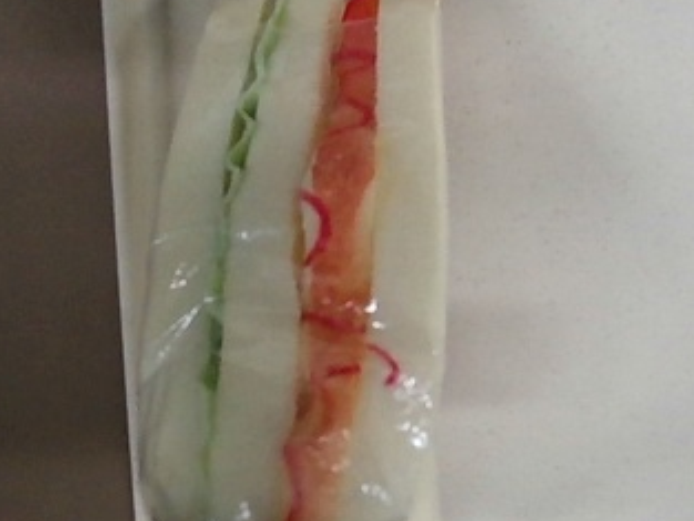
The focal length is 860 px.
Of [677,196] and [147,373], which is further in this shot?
[677,196]

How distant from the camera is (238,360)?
0.404 ft

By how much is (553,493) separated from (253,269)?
157 millimetres

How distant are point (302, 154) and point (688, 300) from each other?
13.2 cm

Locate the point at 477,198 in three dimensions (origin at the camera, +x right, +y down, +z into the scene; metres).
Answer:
(0.033, -0.016, 0.214)

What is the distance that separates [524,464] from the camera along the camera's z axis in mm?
246

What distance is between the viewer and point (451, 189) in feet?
0.699

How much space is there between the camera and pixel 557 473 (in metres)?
0.247

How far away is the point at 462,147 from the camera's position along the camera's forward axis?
8.21 inches

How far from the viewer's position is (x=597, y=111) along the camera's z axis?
20.2 centimetres

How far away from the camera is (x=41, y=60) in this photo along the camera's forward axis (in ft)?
0.695

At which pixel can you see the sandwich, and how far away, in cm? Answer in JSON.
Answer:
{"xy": [300, 329], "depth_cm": 12.4}

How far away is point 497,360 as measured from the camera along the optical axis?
0.764 ft

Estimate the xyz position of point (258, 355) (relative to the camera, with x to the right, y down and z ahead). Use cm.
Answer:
(-1.2, 1.3, 12.3)

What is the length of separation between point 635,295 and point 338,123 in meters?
0.119

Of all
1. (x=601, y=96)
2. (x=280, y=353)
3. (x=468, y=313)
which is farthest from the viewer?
(x=468, y=313)

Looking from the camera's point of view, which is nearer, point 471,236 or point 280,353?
point 280,353
